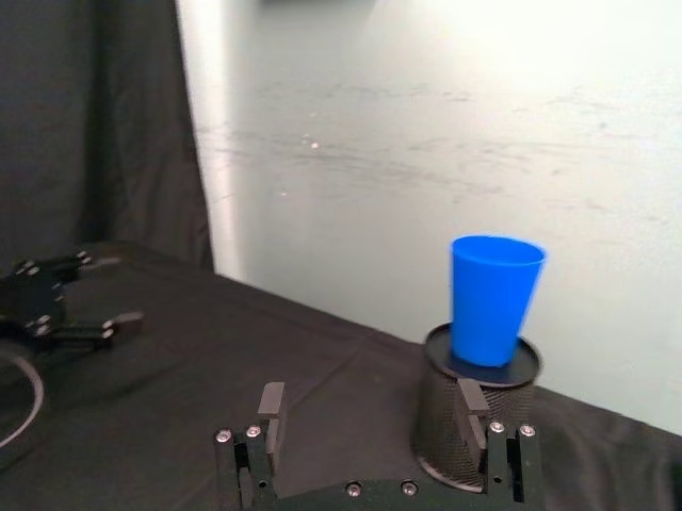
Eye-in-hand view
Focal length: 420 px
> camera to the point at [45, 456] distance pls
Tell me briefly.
About 32.5cm.
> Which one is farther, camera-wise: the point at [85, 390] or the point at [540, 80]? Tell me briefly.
Farther: the point at [540, 80]
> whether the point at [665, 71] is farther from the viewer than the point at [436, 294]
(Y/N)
N.
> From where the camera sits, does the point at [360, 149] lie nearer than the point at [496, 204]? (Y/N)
N.
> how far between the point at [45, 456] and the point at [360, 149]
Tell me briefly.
Close to 65.8cm.
